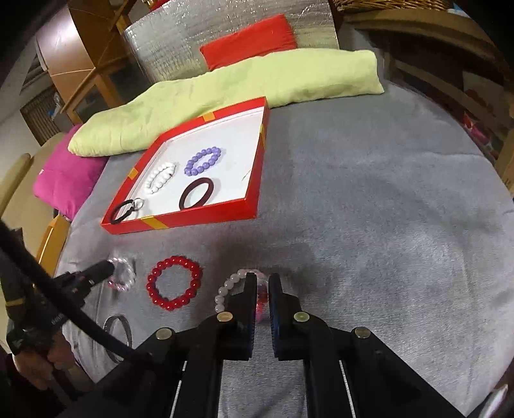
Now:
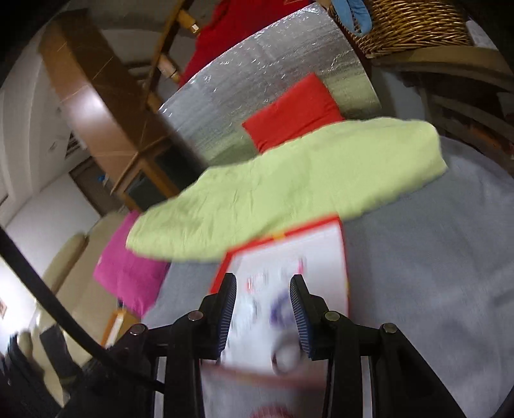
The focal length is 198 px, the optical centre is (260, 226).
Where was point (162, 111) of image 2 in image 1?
[128, 32]
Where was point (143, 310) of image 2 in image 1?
[74, 211]
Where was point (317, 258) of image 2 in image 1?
[239, 127]
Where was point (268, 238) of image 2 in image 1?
[199, 118]
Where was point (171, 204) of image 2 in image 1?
[117, 108]
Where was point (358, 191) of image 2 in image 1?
[287, 83]
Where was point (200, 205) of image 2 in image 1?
[143, 104]
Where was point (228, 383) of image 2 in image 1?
[135, 241]
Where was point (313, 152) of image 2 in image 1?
[256, 59]
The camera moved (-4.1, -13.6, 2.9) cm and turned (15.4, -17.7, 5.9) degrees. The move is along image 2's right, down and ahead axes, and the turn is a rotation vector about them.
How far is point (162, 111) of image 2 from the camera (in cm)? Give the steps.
In image 1: (128, 32)
Lens distortion: too large to triangulate
Depth ~ 82.8 cm
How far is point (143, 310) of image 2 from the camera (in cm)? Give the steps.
In image 1: (74, 211)
Lens distortion: too large to triangulate
Depth ~ 51.4 cm
